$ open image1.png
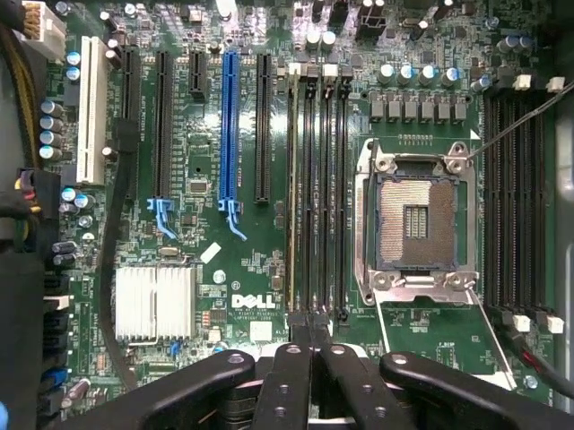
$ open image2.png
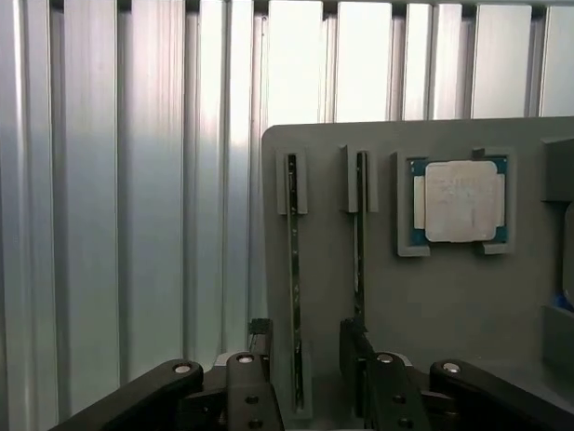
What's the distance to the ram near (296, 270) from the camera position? In this image, the depth of the ram near (296, 270) is roughly 21 cm.
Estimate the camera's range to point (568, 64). From the viewpoint of this photo, point (568, 64) is 21 cm away.
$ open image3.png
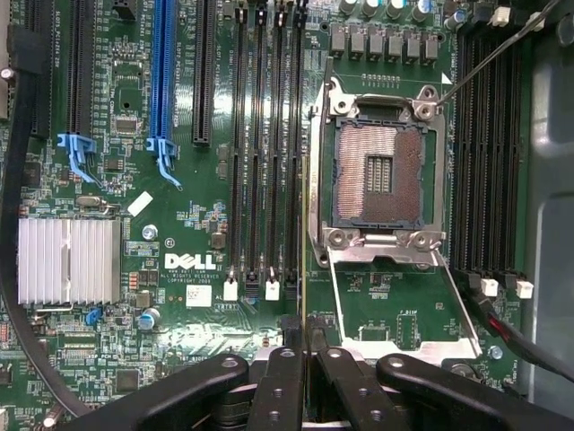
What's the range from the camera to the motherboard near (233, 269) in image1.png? The camera is separated from the motherboard near (233, 269) in image1.png by 22 cm.
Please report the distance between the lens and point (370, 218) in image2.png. The depth of point (370, 218) in image2.png is 21 cm.
